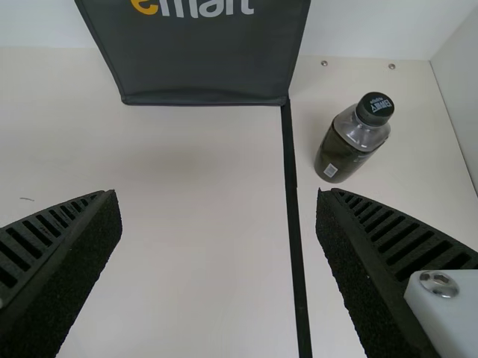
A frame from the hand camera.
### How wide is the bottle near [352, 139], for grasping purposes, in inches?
2.7 inches.

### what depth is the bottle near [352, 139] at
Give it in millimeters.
368 millimeters.

